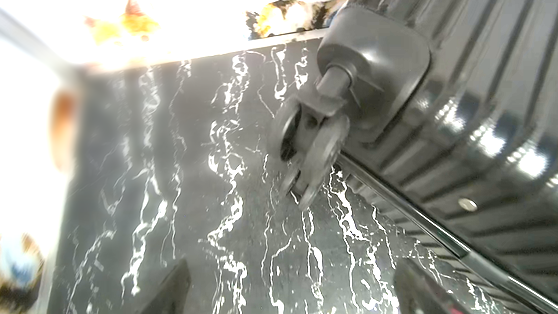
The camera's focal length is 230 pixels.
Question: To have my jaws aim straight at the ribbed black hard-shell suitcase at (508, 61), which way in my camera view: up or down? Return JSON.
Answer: {"answer": "up"}

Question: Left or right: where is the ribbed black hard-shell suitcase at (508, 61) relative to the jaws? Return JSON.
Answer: {"answer": "right"}

